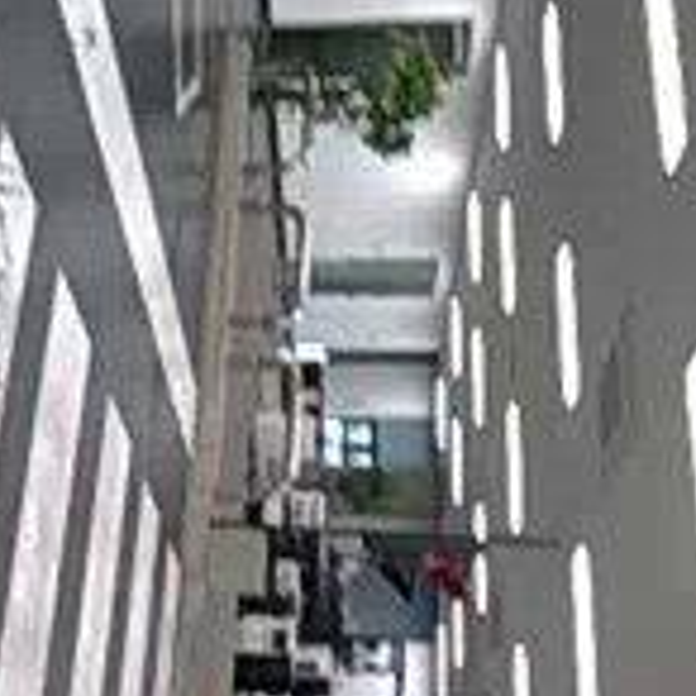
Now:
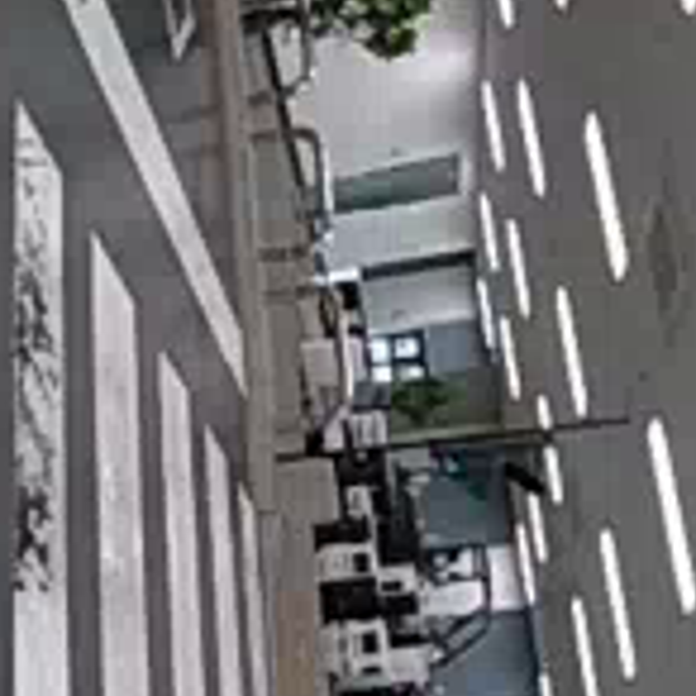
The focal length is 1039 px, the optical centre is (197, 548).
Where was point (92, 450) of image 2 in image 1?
[20, 486]
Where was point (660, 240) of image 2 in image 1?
[610, 377]
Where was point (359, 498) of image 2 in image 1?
[289, 574]
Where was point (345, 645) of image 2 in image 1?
out of view
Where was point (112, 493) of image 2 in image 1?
[33, 531]
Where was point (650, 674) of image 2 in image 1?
out of view
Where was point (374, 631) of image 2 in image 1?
out of view
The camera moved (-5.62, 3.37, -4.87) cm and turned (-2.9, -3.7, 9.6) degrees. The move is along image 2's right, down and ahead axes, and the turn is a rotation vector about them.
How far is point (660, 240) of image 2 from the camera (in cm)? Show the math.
Same point in image 1: (610, 377)
Lens distortion: small
Without the rotation = (610, 377) rotated by (2.9, 3.7, -9.6) degrees = (654, 242)
Disparity in x = 654 − 660 = -6 px, too small to triangulate
Depth ≈ 619.7 cm
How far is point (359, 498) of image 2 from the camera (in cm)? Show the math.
Same point in image 1: (289, 574)
Lens distortion: small
Without the rotation = (289, 574) rotated by (2.9, 3.7, -9.6) degrees = (356, 500)
Disparity in x = 356 − 359 = -3 px, too small to triangulate
Depth ≈ 1005.9 cm
